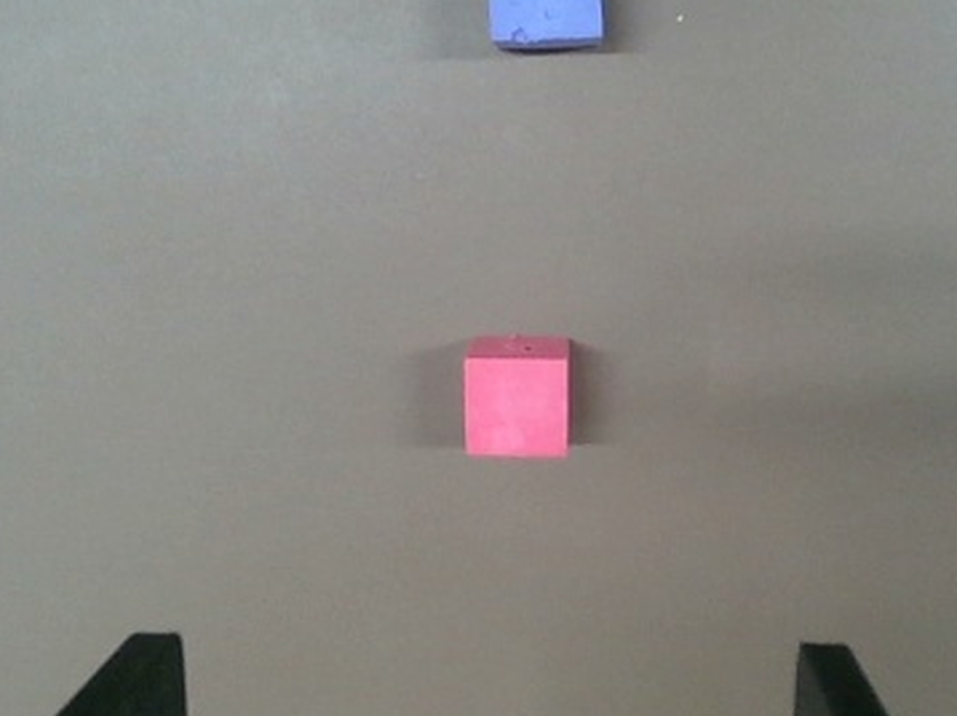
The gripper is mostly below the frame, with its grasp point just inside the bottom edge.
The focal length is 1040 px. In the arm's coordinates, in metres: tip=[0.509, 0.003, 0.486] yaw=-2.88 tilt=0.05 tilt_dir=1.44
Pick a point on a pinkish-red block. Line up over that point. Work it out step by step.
Pinkish-red block: pixel (514, 372)
Going straight down, the gripper lands at: (555, 306)
Offset right in the image ≈ -0.023 m
Offset up in the image ≈ -0.032 m
Image right, in the arm's axes = (cos(yaw), sin(yaw)) = (cos(-2.88), sin(-2.88)) = (-0.966, -0.259)
Image up, in the arm's axes = (-sin(yaw), cos(yaw)) = (0.259, -0.966)
Move = offset right · image right + offset up · image up = -0.023 · (-0.966, -0.259) + (-0.032) · (0.259, -0.966) = (0.014, 0.037) m
Goal = tip + move = (0.509, 0.003) + (0.014, 0.037) = (0.523, 0.040) m
Length of the move = √(0.014² + 0.037²) = 0.040 m
Lined up to begin with (within 0.02 m)? 0.040 ≥ 0.02, so no
